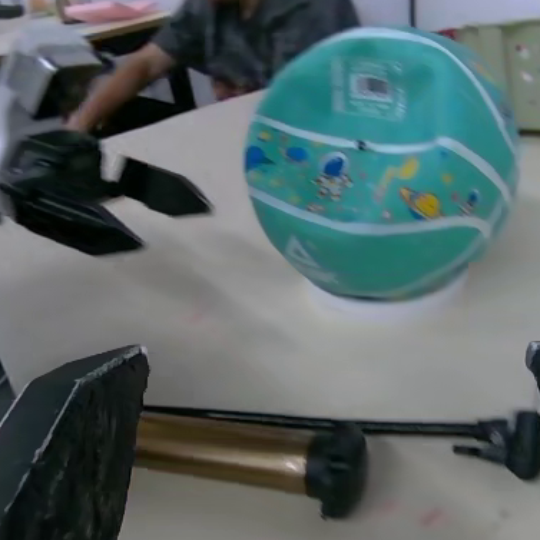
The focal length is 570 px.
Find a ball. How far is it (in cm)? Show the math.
Position in the image: (386, 161)
Edges: (274, 244), (490, 80)
Size in the image = √((490 - 274)² + (244 - 80)²) = 271 px
Real size ≈ 15.5 cm
Depth = focal length × real size / size in the image = 570 × 15.5 / 271 = 32.6 cm
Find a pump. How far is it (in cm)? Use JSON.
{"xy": [258, 453], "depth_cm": 26.8}
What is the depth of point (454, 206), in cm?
30.7
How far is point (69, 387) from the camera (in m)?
0.073
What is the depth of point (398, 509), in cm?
25.3
